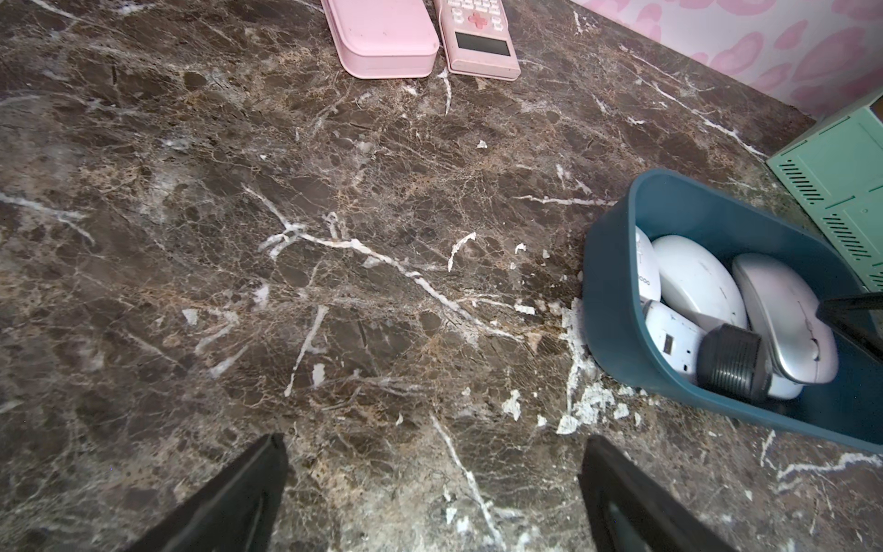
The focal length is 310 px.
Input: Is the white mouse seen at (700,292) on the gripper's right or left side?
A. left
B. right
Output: B.
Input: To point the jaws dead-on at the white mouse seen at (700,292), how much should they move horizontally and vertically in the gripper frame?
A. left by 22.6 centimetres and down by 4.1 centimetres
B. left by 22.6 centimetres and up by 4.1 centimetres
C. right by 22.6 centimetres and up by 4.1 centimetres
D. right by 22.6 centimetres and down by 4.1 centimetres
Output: D.
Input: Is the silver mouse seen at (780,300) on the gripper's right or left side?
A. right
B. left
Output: A.
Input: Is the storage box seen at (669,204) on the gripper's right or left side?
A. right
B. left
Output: A.
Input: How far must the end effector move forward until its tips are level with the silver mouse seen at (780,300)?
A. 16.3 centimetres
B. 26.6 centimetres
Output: A.
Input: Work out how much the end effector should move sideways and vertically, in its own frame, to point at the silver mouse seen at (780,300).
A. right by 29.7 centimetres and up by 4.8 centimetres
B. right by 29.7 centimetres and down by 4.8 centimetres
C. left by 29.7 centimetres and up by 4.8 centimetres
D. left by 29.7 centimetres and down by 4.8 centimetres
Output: B.
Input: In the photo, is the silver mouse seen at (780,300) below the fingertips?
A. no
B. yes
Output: A.
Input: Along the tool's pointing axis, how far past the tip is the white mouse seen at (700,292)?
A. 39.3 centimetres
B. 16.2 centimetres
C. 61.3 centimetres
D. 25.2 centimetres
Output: B.
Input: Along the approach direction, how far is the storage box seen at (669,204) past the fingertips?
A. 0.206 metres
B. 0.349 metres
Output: A.
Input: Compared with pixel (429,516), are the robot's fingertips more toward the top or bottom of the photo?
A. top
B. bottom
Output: A.
